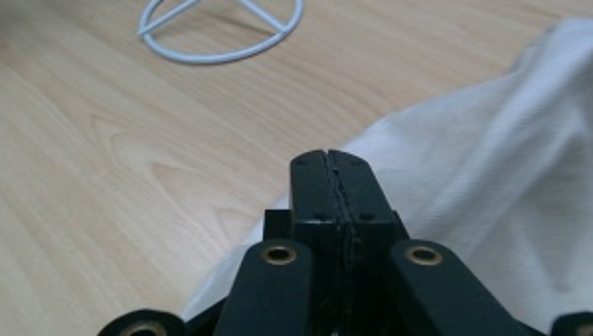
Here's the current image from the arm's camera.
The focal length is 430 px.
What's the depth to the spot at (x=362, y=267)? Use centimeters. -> 8.0 centimeters
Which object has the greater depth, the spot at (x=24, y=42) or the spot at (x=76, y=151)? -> The spot at (x=24, y=42)
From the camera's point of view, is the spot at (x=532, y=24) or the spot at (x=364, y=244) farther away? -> The spot at (x=532, y=24)
